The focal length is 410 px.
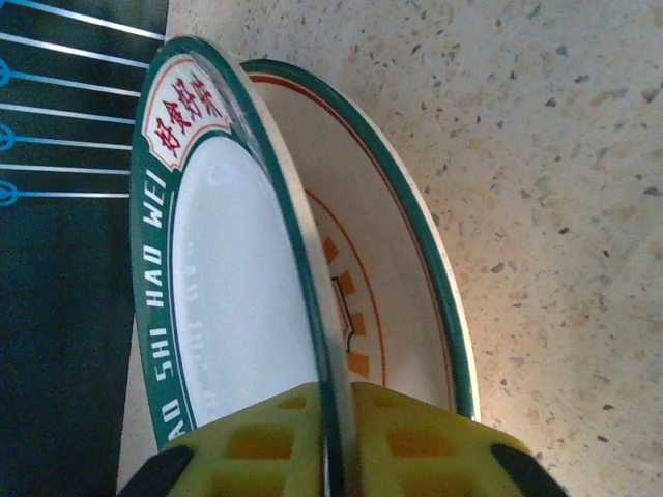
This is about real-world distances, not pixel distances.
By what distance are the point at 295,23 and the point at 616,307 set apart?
137mm

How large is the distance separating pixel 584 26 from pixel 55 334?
0.385 meters

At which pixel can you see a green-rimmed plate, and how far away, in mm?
(239, 291), 170 mm

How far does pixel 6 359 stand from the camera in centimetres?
31.4

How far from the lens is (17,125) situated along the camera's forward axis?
233 millimetres

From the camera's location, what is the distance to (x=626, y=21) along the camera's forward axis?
0.074m

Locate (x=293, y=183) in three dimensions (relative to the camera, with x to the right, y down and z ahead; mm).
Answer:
(-7, -12, 71)

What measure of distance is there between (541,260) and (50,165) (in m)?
0.285

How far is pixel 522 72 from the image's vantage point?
0.291 feet

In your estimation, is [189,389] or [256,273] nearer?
[256,273]

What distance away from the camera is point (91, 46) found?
23.0 cm

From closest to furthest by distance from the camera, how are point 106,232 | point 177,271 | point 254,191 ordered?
point 254,191, point 177,271, point 106,232

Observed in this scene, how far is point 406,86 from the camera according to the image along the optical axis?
0.113 m

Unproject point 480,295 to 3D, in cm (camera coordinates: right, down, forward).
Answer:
(3.7, 1.1, 10.2)

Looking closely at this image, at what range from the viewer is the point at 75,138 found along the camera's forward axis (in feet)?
0.830

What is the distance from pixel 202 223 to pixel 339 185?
0.092m

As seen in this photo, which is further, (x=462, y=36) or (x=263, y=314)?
(x=263, y=314)

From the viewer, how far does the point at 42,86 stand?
0.750 feet
